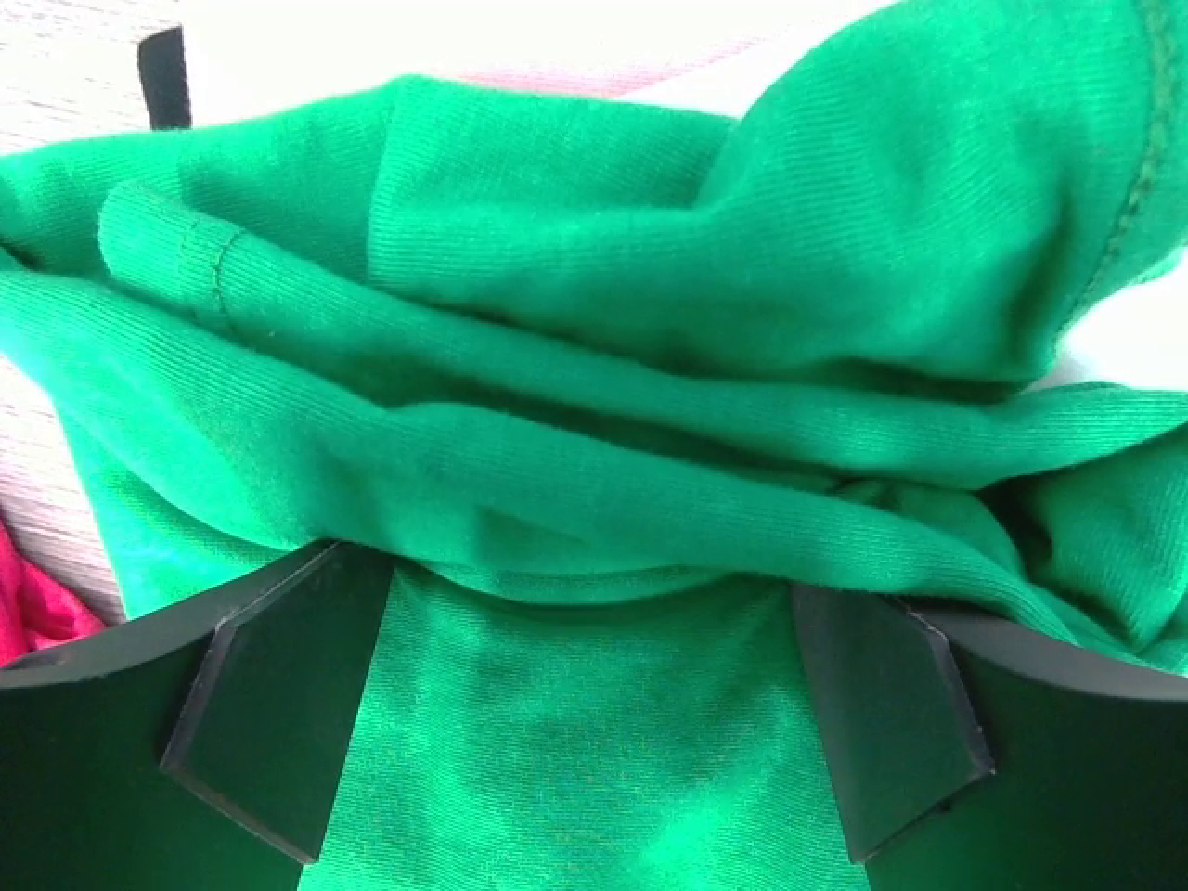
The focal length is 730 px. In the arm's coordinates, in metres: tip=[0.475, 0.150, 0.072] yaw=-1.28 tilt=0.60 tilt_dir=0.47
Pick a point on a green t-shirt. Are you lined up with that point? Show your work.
Green t-shirt: pixel (594, 372)
Spot straight below the gripper: (583, 532)
Error right in the picture ≈ 0.006 m
Error up in the picture ≈ 0.038 m
Picture right, in the arm's axes = (cos(yaw), sin(yaw)) = (cos(-1.28), sin(-1.28)) = (0.287, -0.958)
Picture up, in the arm's axes = (-sin(yaw), cos(yaw)) = (0.958, 0.287)
Move = error right × picture right + error up × picture up = 0.006 × (0.287, -0.958) + 0.038 × (0.958, 0.287) = (0.038, 0.005) m
Goal = tip + move = (0.475, 0.150) + (0.038, 0.005) = (0.513, 0.155) m
Distance to move = √(0.038² + 0.005²) = 0.038 m
Lined up (within 0.02 m)? 0.038 ≥ 0.02, so no
